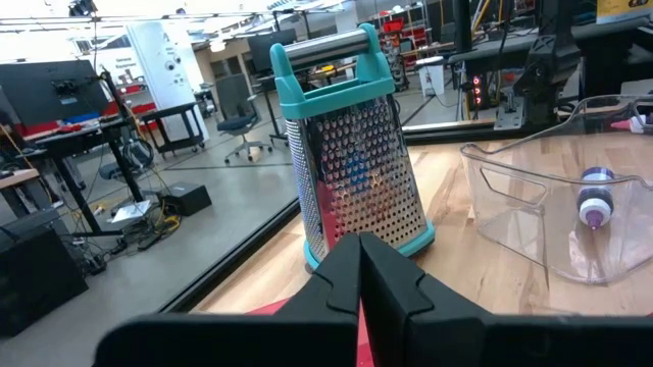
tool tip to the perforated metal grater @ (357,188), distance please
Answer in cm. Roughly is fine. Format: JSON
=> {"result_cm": 23}
